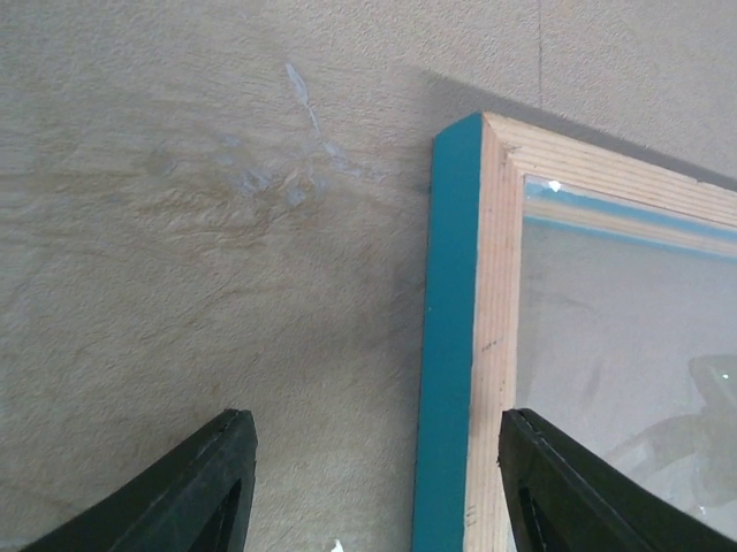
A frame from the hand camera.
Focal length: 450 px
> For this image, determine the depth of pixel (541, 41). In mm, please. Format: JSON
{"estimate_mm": 145}
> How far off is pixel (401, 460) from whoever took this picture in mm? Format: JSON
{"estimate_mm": 116}
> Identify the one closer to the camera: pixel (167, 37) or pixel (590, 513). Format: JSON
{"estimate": "pixel (590, 513)"}
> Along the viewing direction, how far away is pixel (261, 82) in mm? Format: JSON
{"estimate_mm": 103}
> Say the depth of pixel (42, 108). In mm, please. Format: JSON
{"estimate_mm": 84}
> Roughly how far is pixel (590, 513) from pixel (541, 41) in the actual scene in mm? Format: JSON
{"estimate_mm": 141}
